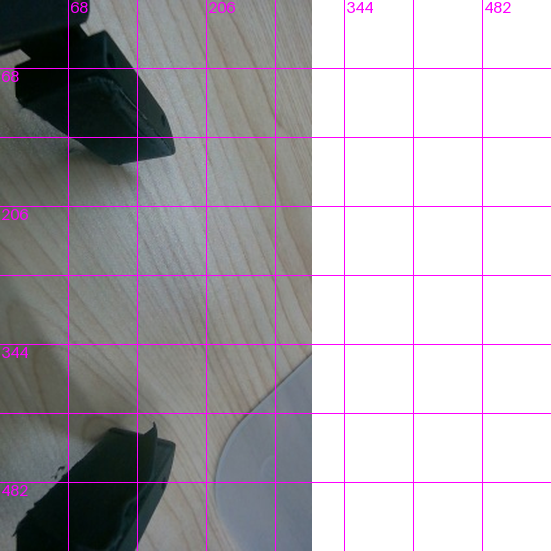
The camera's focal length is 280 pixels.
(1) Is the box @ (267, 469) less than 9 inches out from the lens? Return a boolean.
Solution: True
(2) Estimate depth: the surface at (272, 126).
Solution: 4.8 inches.
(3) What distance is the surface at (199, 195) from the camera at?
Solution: 4.3 inches.
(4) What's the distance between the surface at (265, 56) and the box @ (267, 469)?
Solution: 7.1 inches.
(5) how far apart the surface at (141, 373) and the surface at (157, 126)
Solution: 3.2 inches.
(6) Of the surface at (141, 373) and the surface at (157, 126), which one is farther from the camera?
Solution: The surface at (141, 373).
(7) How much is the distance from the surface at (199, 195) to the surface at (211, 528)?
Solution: 5.3 inches.
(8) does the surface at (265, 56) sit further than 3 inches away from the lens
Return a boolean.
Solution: True
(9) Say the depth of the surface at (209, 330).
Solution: 4.4 inches.
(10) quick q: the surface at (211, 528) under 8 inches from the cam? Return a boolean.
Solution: True
